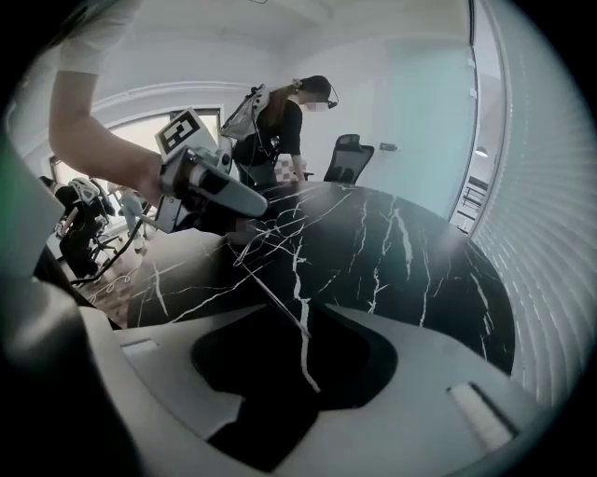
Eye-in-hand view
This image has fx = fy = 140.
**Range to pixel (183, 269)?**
6.3 in

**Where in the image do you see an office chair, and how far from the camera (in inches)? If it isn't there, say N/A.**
(346, 154), 54.5 in

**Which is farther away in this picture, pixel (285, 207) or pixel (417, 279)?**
pixel (285, 207)

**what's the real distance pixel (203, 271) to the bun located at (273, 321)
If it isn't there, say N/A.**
N/A

